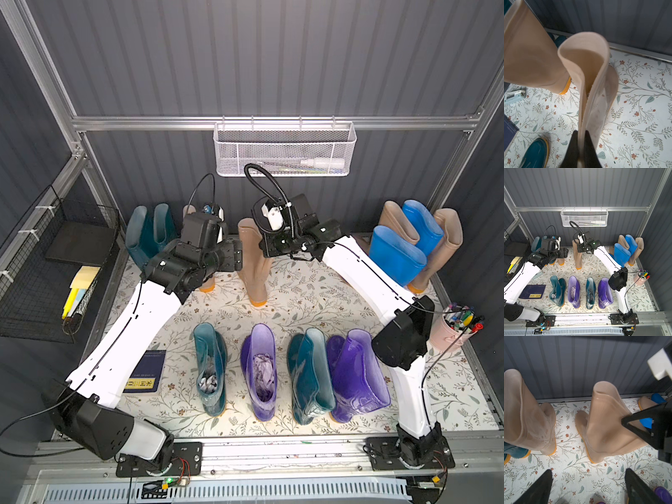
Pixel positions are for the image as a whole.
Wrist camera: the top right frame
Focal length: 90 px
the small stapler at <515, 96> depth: 42.2 centimeters
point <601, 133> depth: 32.1 centimeters
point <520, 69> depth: 20.4 centimeters
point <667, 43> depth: 32.7 centimeters
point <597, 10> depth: 32.9 centimeters
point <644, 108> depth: 31.6 centimeters
